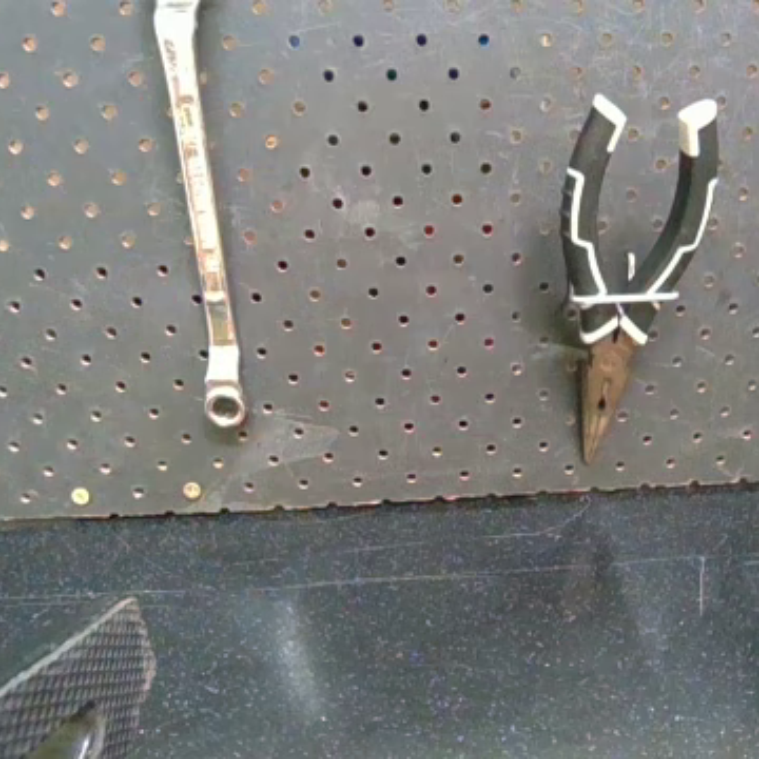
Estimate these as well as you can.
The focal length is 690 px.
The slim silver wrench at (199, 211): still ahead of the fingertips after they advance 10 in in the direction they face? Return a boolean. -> false
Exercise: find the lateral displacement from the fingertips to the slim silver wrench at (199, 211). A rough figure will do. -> left by 5 in
